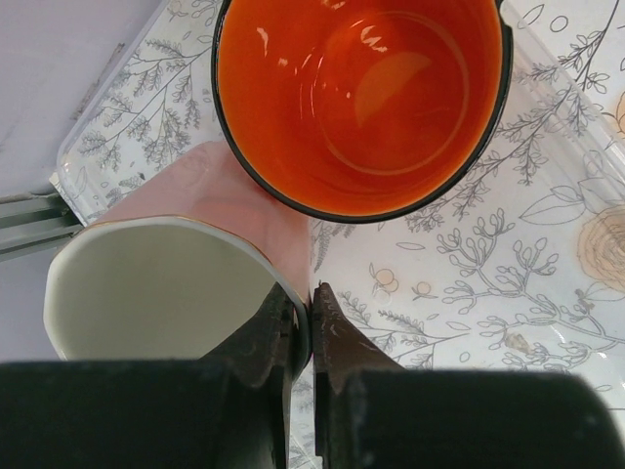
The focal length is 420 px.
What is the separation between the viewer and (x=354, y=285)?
8.99 inches

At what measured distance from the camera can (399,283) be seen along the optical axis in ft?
0.719

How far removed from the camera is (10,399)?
32mm

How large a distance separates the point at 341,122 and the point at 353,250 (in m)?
0.066

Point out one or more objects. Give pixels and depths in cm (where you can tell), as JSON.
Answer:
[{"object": "pink mug", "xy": [187, 209]}, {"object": "upright orange cup", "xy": [362, 98], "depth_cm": 20.3}]

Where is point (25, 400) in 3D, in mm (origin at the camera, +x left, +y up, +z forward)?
(22, -13, 32)

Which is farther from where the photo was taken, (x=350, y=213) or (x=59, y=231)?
(x=59, y=231)

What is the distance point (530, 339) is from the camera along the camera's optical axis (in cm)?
20.2

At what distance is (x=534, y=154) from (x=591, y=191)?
0.092 ft

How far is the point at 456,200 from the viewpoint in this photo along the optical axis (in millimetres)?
201

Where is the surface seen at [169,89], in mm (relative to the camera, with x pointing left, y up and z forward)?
(83, 84, 242)

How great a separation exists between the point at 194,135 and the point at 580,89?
0.630ft

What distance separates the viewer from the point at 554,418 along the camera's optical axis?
3.1 cm

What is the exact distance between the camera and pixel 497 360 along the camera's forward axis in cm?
21.0

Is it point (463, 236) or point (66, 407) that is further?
point (463, 236)

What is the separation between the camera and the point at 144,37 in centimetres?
24.0

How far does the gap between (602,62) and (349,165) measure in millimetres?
111

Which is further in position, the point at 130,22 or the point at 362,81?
the point at 130,22
